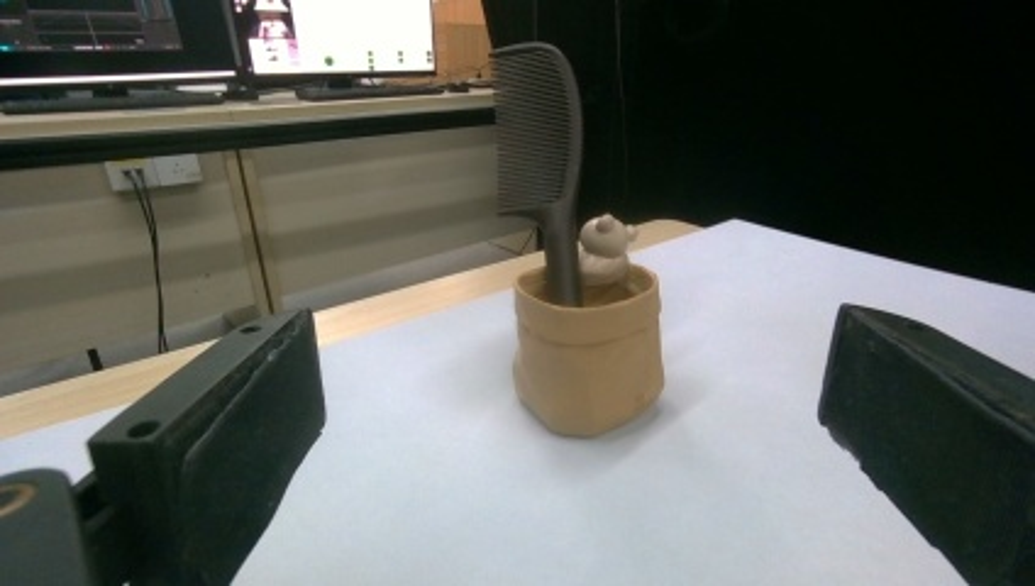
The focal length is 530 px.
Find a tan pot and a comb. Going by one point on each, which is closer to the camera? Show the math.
Tan pot: pixel (589, 355), depth: about 25.5 cm
Comb: pixel (540, 147), depth: about 29.4 cm
Depths: 25.5 < 29.4
Closer: tan pot
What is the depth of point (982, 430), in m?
0.06
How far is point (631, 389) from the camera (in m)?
0.27
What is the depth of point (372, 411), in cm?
29.8
